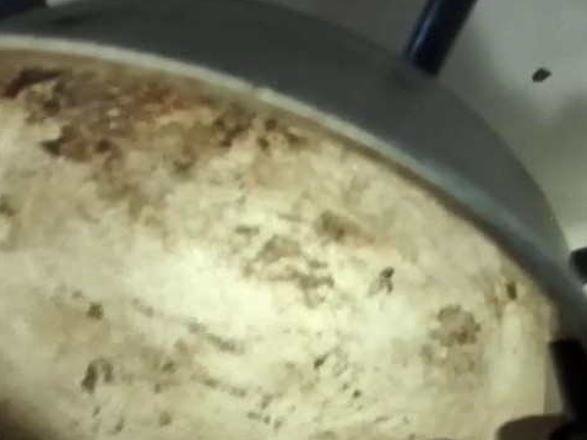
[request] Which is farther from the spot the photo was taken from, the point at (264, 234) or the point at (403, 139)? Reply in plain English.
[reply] The more distant is the point at (264, 234).
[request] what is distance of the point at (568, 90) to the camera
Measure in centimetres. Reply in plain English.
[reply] Depth: 20.5 cm.
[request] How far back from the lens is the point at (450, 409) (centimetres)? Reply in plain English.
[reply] Estimated at 18.3 cm.
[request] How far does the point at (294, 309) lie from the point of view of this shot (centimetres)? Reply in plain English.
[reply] Depth: 17.7 cm.
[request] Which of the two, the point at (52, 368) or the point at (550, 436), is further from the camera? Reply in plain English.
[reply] The more distant is the point at (52, 368).
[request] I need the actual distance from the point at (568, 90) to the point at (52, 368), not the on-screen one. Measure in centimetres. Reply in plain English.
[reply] roughly 12.9 cm
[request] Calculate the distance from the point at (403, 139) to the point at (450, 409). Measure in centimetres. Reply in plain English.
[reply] About 9.4 cm, straight-line.
